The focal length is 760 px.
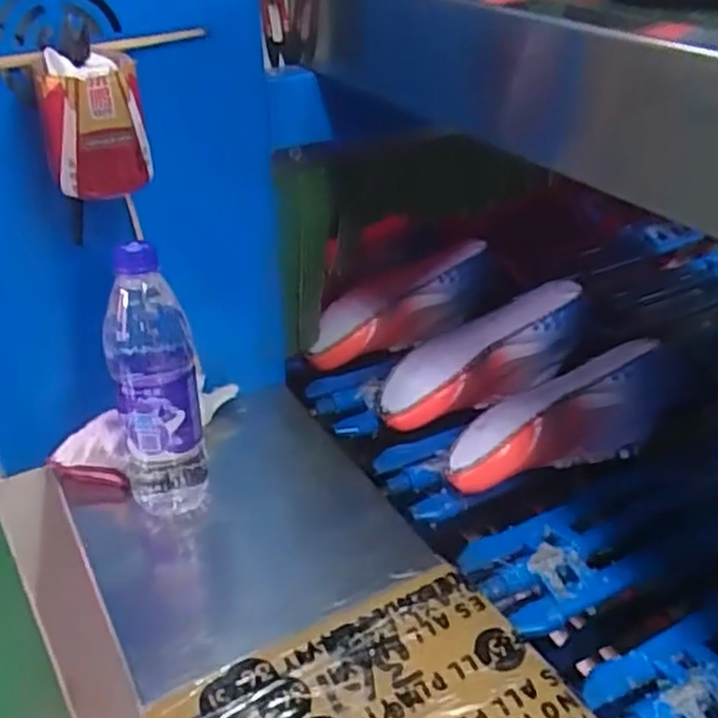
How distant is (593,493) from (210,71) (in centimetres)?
48.4

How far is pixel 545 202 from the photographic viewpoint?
115.3 cm

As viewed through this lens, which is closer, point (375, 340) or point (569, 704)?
point (569, 704)

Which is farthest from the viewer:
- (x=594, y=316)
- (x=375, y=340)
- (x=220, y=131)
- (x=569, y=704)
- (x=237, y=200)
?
(x=594, y=316)

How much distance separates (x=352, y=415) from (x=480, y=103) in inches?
13.03

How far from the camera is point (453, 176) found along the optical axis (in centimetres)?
70.8

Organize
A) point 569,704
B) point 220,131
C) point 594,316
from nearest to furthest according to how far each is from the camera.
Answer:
1. point 569,704
2. point 220,131
3. point 594,316

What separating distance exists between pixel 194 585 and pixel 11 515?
183mm

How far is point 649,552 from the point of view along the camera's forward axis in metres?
0.643

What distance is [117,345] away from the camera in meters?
0.565

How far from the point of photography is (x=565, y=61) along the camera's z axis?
607 mm

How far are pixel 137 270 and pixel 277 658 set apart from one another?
280 millimetres

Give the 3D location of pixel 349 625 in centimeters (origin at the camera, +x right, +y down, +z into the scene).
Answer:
(-0.6, 18.7, 53.1)

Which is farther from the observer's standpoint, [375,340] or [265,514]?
[375,340]

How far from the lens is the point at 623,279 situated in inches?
40.07

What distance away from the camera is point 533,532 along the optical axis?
0.647 metres

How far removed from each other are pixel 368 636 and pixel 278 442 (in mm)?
242

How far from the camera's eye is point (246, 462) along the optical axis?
2.340ft

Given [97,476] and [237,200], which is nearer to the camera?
[97,476]

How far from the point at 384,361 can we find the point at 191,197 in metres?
0.281

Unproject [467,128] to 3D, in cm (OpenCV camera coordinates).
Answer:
(9.5, -20.2, 66.4)

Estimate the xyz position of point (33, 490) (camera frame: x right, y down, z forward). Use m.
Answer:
(-0.294, 0.119, 0.685)

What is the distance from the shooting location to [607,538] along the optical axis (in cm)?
64.9
